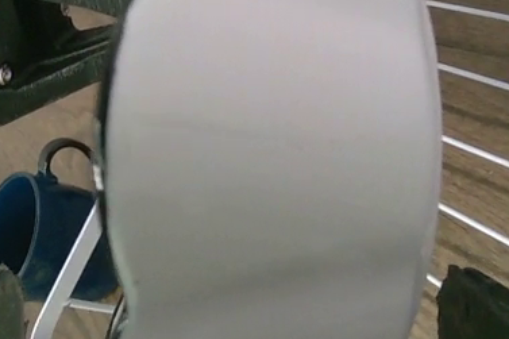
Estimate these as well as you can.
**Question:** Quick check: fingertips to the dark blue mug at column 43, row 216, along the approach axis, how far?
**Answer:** 21.7 centimetres

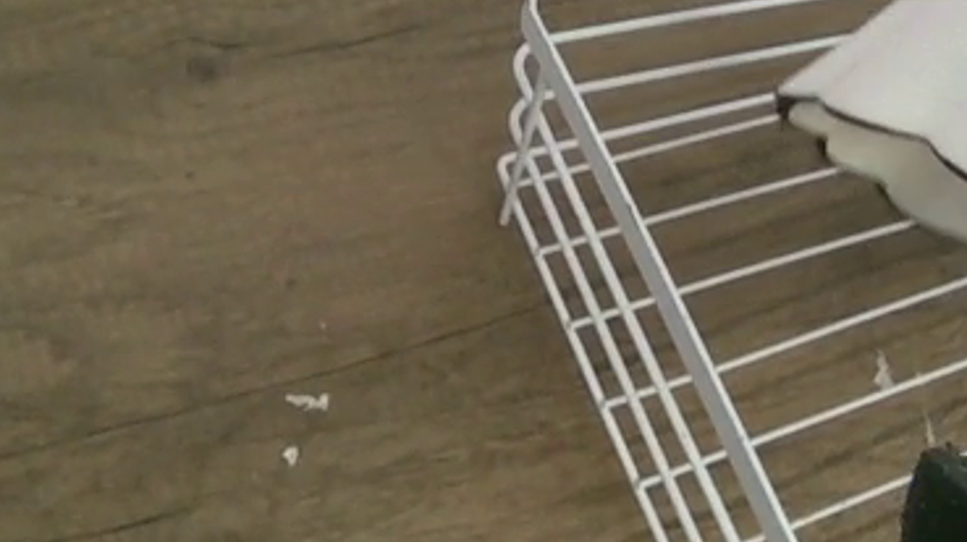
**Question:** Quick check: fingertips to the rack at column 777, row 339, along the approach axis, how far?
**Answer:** 27.1 centimetres

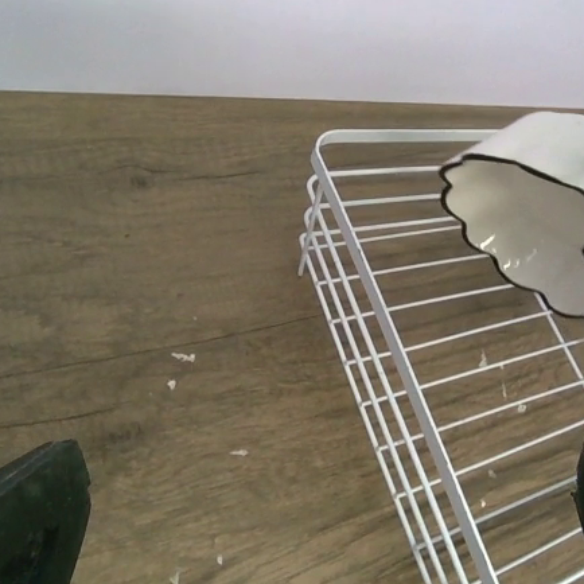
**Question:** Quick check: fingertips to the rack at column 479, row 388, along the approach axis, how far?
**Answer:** 26.4 centimetres

